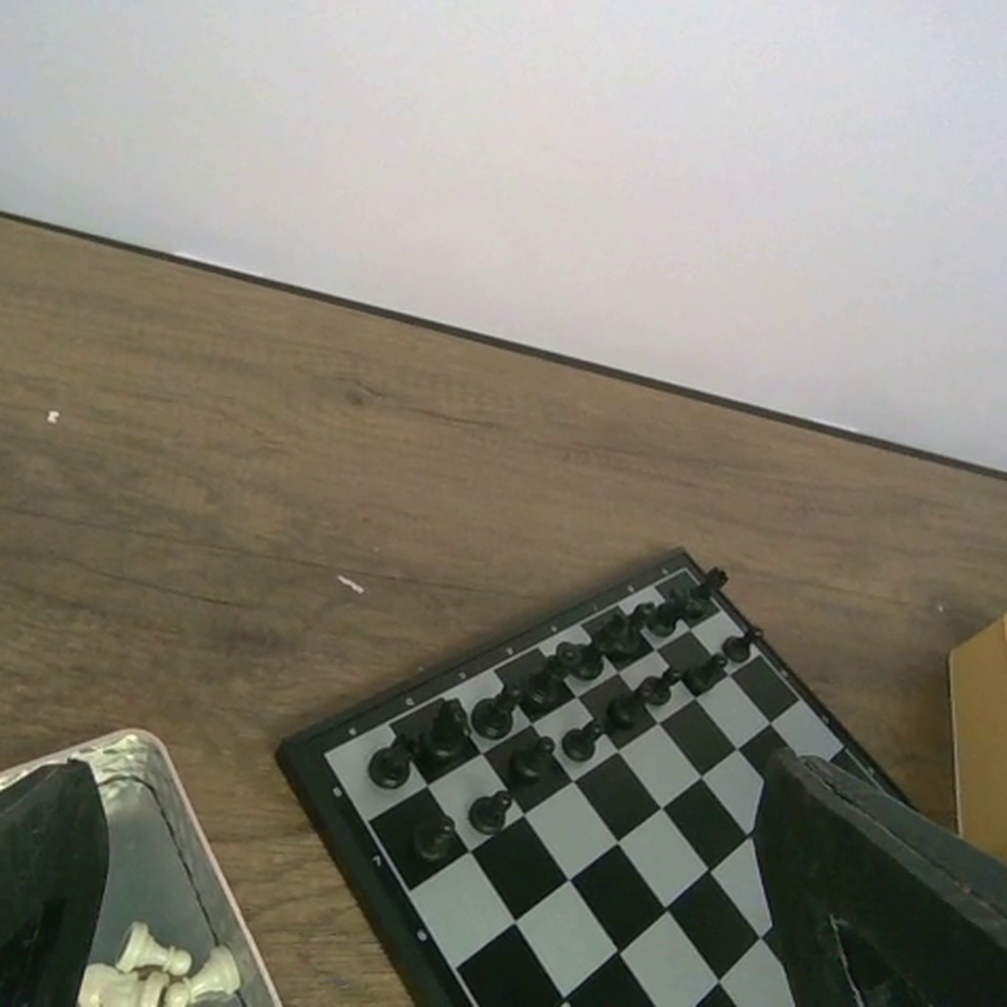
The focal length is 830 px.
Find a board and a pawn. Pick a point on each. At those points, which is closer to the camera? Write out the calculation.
Board: pixel (613, 892), depth ≈ 34.6 cm
Pawn: pixel (141, 953), depth ≈ 27.9 cm
Depths: 27.9 < 34.6
Closer: pawn
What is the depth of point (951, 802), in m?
0.459
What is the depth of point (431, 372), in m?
0.565
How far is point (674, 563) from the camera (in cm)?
49.3
